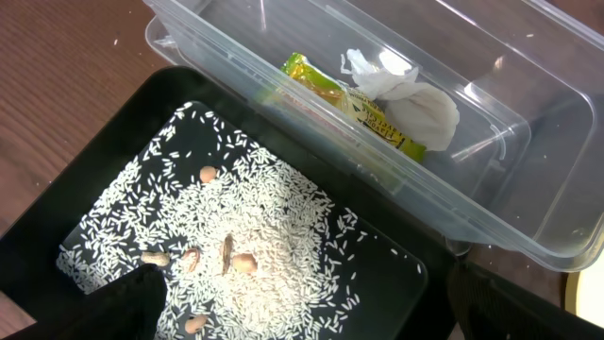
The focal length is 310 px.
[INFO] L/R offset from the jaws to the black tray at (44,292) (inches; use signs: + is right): -7.2
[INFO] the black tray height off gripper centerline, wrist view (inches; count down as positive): 3.9
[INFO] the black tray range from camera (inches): 8.5
